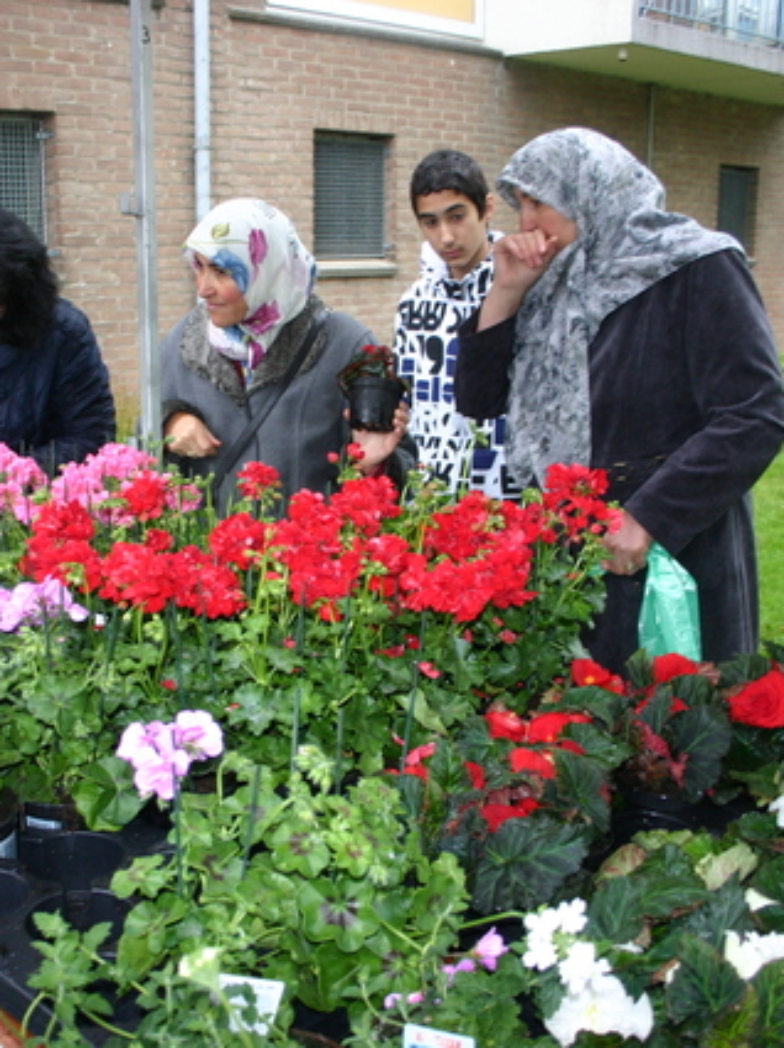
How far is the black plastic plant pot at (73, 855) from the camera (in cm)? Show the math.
Endpoints: (18, 857), (127, 857)
Physical size: about 13.5 cm
Size in pixels = 127 - 18 = 109 px
Focal length: about 1180 px
Distance from the camera = focal length * physical size / size in pixels = 1180 * 13.5 / 109 = 146.1 cm
